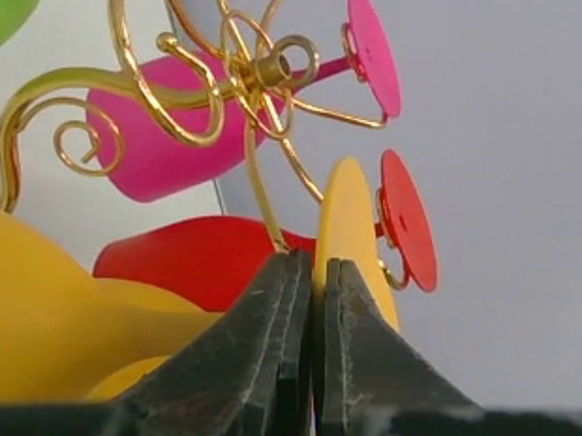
Measure the straight-line distance from the surface at (216, 256) to the surface at (132, 339). Use a full sentence.
The surface at (216, 256) and the surface at (132, 339) sit about 0.202 metres from each other.

Measure the straight-line distance from the surface at (569, 249) to the surface at (171, 386). Use a full sentence.
The surface at (569, 249) and the surface at (171, 386) sit about 0.829 metres from each other.

Measure the straight-line distance from the surface at (64, 275) to the surface at (374, 314). Use a full sentence.
The surface at (64, 275) and the surface at (374, 314) sit about 0.097 metres from each other.

Determine whether the surface at (171, 386) or the surface at (64, 275) is closer to the camera. Use a full sentence.
Comparing how far the surface at (171, 386) and the surface at (64, 275) are from the camera, the nearer is the surface at (171, 386).

Is the surface at (569, 249) or the surface at (132, 339) the nearer one? Use a full sentence.
Checking the surface at (569, 249) against the surface at (132, 339), the one with less depth is the surface at (132, 339).

Which one is more in the foreground, the surface at (213, 279) or the surface at (374, 314)? Use a full sentence.
Looking at the surface at (213, 279) and the surface at (374, 314), the camera sits closer to the surface at (374, 314).

